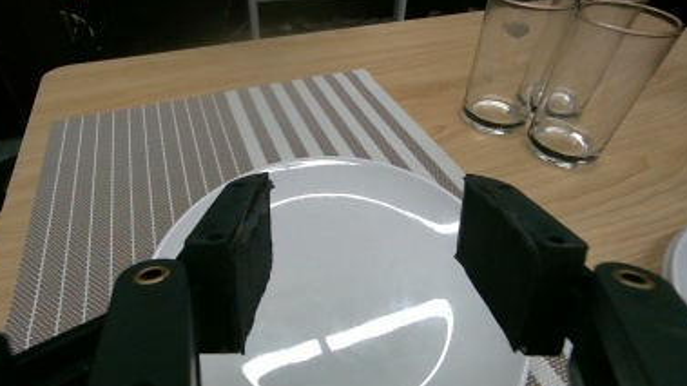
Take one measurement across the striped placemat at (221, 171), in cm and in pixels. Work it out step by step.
Physical size ≈ 30.4 cm
Endpoints: (27, 240), (400, 109)
Size in pixels = √((400 − 27)² + (240 − 109)²) = 395 px
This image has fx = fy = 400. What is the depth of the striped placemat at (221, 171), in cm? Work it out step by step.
Distance = focal length × physical size / size in pixels = 400 × 30.4 / 395 = 30.8 cm
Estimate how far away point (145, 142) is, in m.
0.33
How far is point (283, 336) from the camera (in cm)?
20.2
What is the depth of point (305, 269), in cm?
23.1
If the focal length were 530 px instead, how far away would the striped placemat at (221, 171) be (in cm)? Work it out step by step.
Distance = focal length × physical size / size in pixels = 530 × 30.4 / 395 = 40.8 cm
